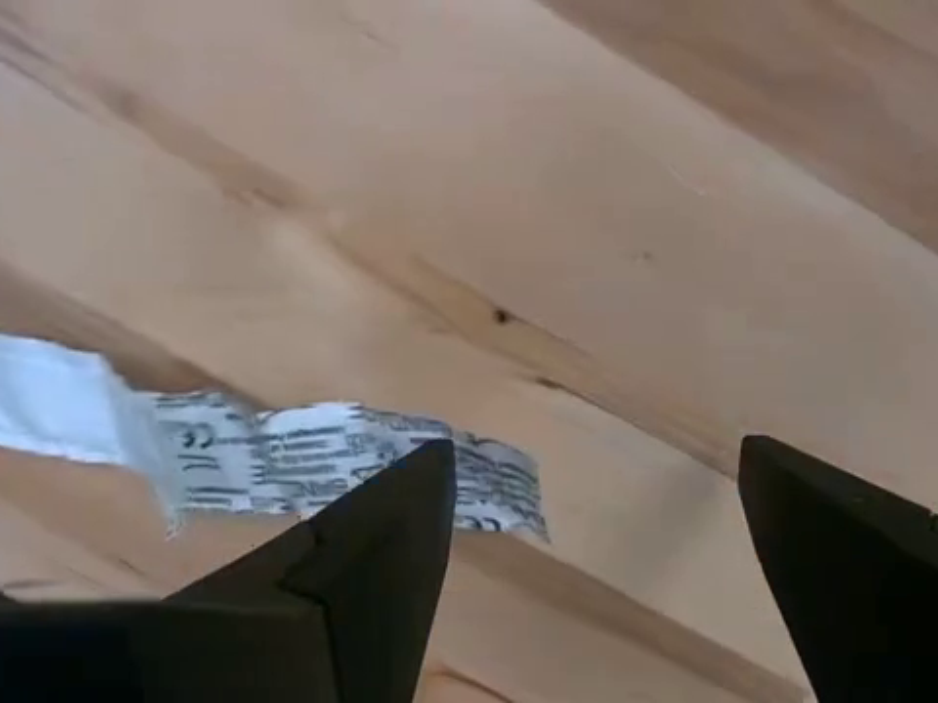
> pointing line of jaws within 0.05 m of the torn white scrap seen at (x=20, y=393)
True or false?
False
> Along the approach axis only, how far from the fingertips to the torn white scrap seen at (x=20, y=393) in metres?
0.026 m
